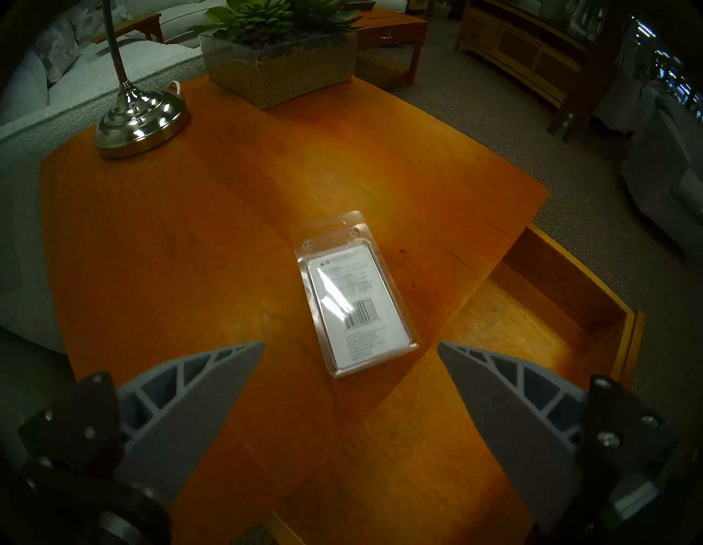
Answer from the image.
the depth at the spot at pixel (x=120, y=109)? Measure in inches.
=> 11.5 inches
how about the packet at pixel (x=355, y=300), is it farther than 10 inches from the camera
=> no
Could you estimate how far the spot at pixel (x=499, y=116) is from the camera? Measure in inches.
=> 67.5 inches
